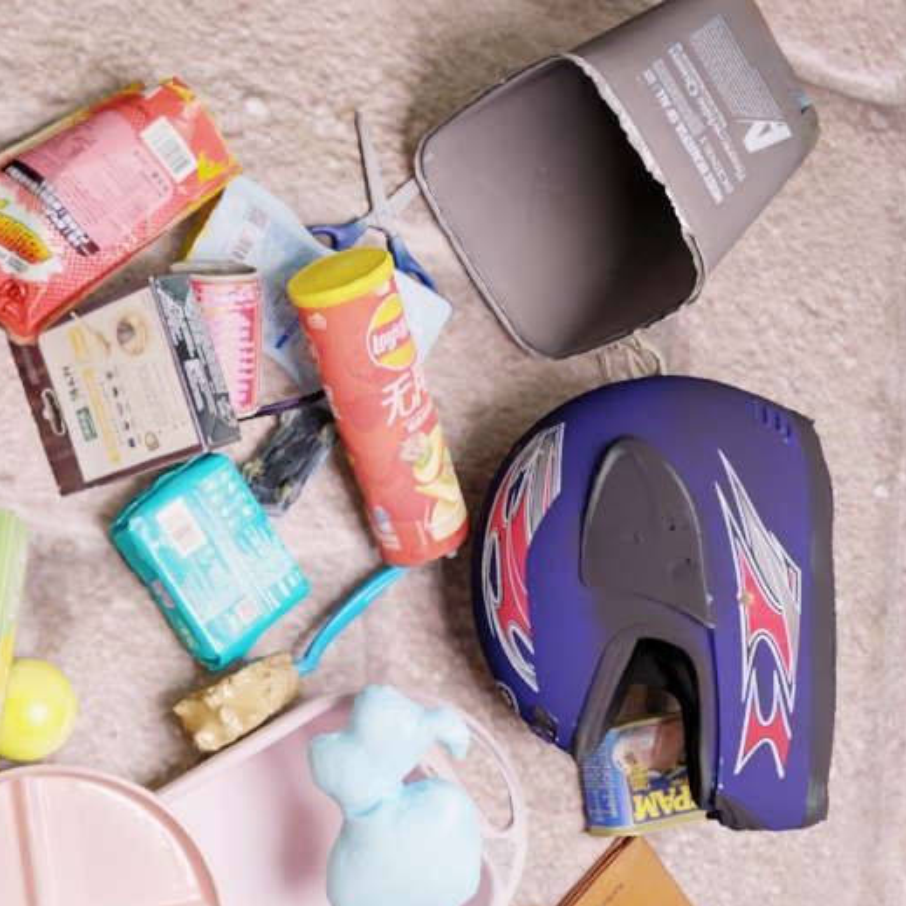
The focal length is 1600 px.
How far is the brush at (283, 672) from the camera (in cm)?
110.6
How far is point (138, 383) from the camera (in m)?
1.006
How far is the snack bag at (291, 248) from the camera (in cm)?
111.8
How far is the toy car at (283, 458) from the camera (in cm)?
111.3
